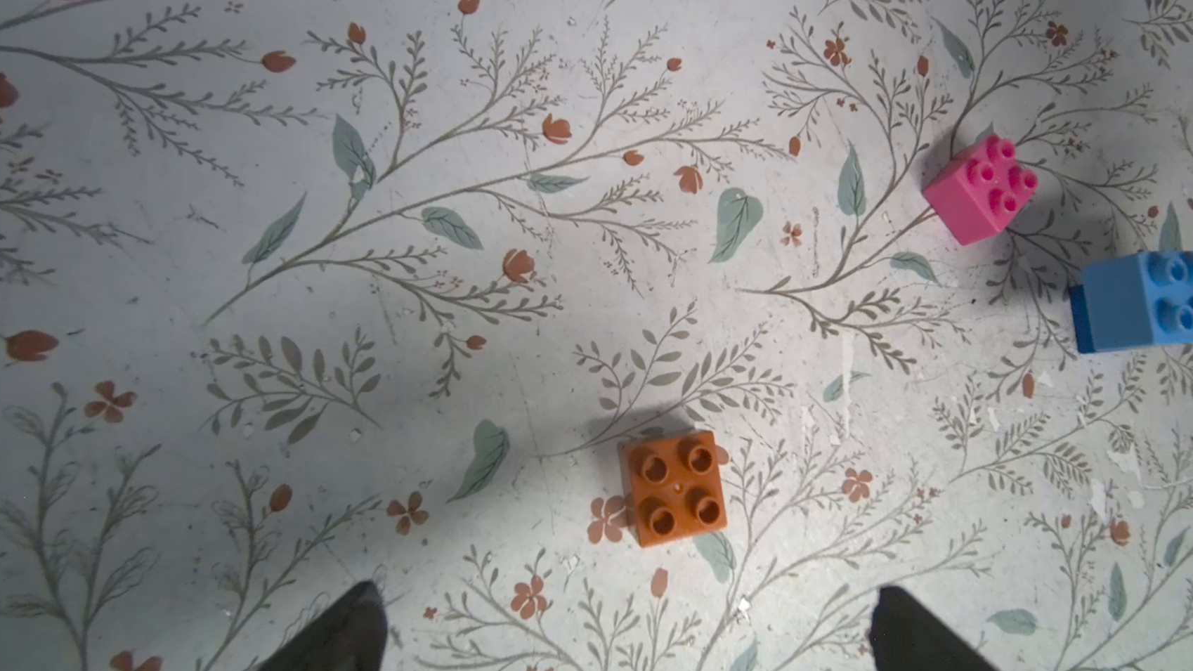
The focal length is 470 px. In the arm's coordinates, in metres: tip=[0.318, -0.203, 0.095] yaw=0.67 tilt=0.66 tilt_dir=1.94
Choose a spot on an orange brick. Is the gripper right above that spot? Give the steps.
Orange brick: pixel (673, 488)
Spot straight below the gripper: (594, 528)
Gap right in the picture ≈ 0.024 m
Gap up in the picture ≈ 0.014 m
Picture right, in the arm's axes = (cos(yaw), sin(yaw)) = (cos(0.67), sin(0.67)) = (0.784, 0.621)
Picture up, in the arm's axes = (-sin(yaw), cos(yaw)) = (-0.621, 0.784)
Move = gap right · picture right + gap up · picture up = 0.024 · (0.784, 0.621) + 0.014 · (-0.621, 0.784) = (0.010, 0.026) m
Goal = tip + move = (0.318, -0.203) + (0.010, 0.026) = (0.328, -0.177) m
Length of the move = √(0.010² + 0.026²) = 0.028 m
Lined up (within 0.02 m)? 0.028 ≥ 0.02, so no
